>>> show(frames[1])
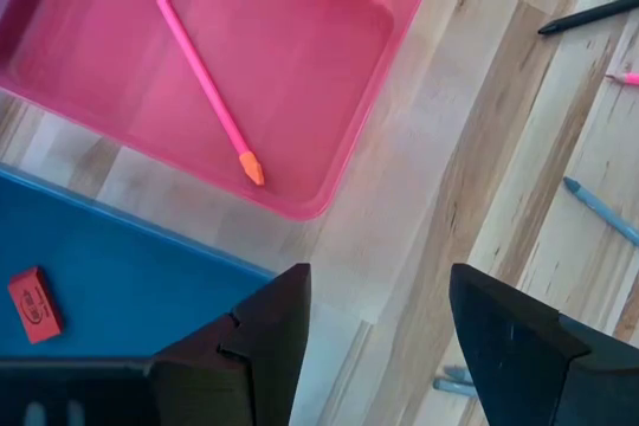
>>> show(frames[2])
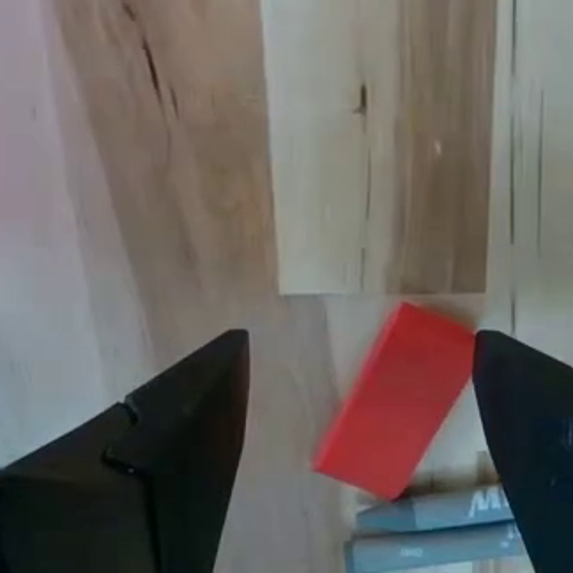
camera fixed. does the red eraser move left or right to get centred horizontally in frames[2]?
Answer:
Left.
